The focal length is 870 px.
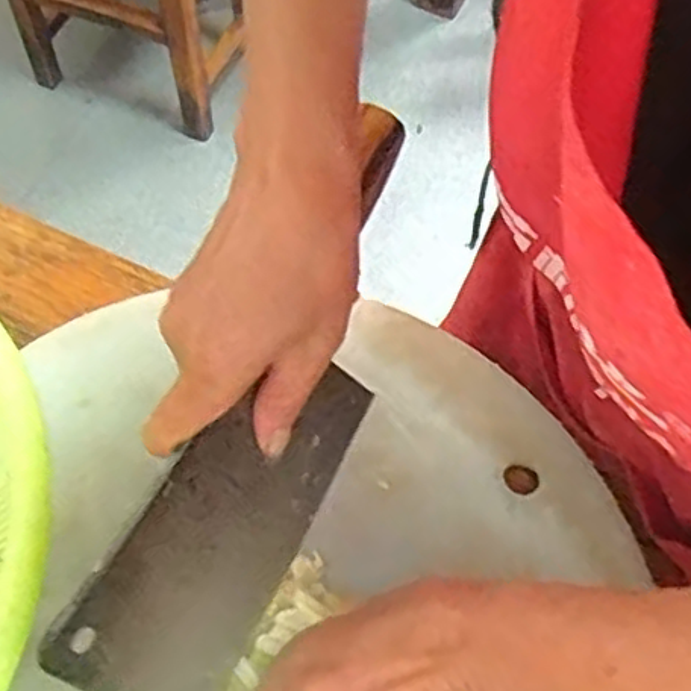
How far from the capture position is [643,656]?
0.29m

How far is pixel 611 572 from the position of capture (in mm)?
457

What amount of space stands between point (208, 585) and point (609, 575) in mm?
213

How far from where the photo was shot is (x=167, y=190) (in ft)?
5.03

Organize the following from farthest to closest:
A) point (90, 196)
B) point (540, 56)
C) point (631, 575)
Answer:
point (90, 196) → point (631, 575) → point (540, 56)

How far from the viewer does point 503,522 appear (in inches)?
18.57

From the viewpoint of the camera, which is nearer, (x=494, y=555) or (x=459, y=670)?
(x=459, y=670)

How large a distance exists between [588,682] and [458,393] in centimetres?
20.7

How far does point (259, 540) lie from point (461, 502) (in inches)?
5.43

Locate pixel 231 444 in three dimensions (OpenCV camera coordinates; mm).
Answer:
(-46, 39, 347)

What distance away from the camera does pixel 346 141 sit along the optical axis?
1.005ft

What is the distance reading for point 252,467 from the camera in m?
0.36

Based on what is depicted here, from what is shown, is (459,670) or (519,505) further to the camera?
(519,505)

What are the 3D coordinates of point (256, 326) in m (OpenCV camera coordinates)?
(-0.032, -0.007, 0.309)

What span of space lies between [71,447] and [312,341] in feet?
0.68

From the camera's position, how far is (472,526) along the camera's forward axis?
0.47m

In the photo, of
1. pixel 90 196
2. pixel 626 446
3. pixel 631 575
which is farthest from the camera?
pixel 90 196

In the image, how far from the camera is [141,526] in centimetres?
32.0

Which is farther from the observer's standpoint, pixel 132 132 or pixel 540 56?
pixel 132 132

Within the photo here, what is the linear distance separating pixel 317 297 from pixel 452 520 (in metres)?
0.20

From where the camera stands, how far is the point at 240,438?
350 millimetres

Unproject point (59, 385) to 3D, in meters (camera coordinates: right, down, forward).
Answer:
(-0.162, 0.023, 0.486)

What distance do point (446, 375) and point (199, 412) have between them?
0.692ft
